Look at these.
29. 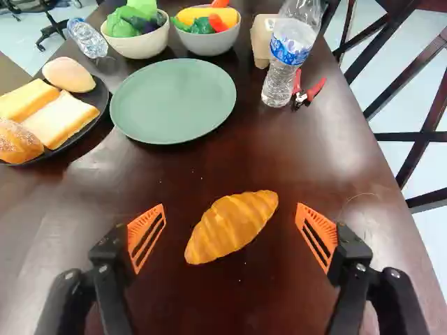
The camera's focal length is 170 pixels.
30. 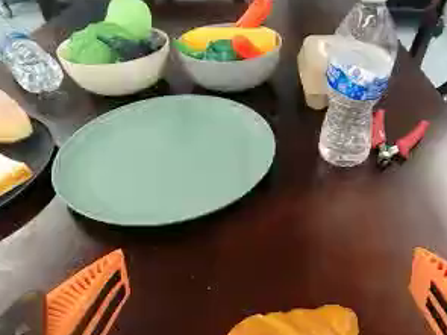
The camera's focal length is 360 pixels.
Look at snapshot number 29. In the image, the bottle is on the right.
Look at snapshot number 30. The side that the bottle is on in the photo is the left.
